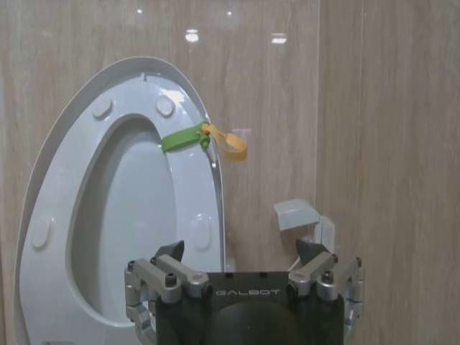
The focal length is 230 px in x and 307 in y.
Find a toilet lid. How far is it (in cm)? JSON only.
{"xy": [109, 199], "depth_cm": 49.0}
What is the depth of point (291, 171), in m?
0.779
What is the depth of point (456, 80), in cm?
30.1
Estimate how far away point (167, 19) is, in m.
0.742
